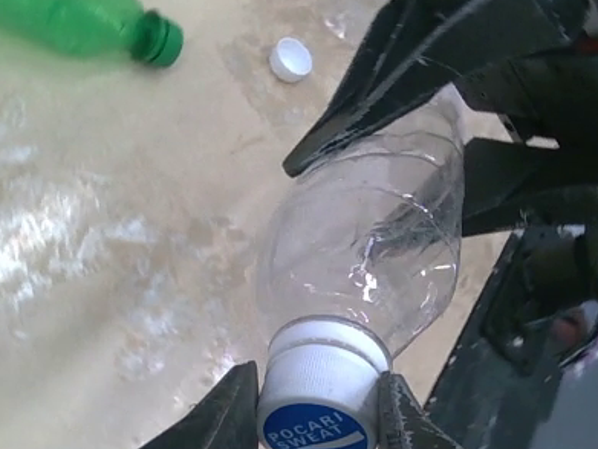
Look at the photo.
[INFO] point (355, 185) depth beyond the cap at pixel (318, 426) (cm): 4.8
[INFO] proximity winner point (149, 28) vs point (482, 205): point (482, 205)
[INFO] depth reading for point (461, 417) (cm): 45.7
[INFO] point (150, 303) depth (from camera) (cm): 35.2
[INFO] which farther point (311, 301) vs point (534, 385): point (534, 385)
